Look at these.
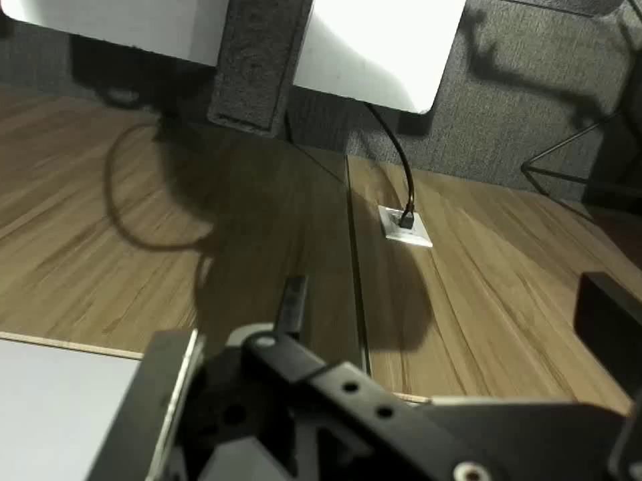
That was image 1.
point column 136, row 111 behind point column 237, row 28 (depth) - 828 mm
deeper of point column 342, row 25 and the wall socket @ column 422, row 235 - The wall socket @ column 422, row 235
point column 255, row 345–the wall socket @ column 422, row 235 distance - 764 mm
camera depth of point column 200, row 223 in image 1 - 707 mm
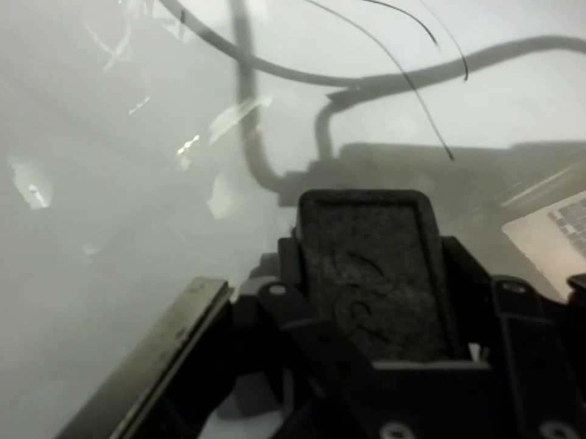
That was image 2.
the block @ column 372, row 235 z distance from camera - 154 mm
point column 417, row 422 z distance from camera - 74 mm
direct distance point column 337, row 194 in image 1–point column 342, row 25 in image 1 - 612 mm
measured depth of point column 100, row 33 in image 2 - 212 mm
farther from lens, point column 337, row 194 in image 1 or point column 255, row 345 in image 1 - Point column 337, row 194 in image 1
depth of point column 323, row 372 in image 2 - 85 mm
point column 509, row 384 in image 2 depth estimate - 83 mm
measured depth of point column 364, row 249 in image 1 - 749 mm
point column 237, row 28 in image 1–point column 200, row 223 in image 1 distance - 428 mm
